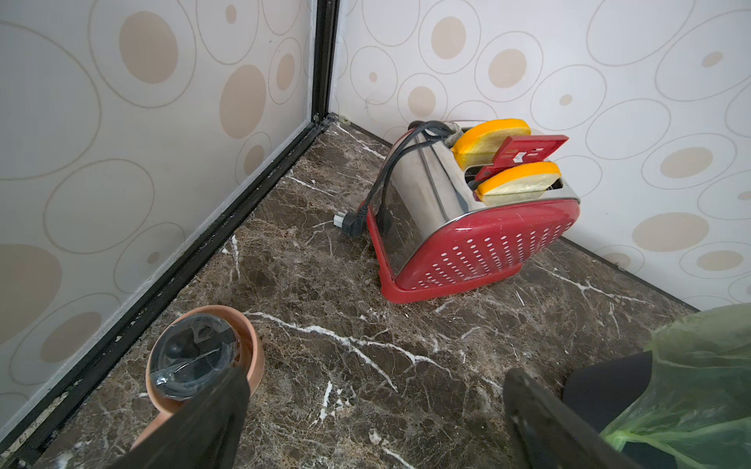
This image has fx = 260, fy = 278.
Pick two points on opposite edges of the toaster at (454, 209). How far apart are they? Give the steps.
Actual span: about 27.5 cm
Edge pixels: (368, 229), (567, 185)
Apparent span = sqrt((567 - 368)^2 + (229 - 185)^2) = 204 px
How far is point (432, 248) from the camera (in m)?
0.296
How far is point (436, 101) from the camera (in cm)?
52.8
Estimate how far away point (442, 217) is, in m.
0.283
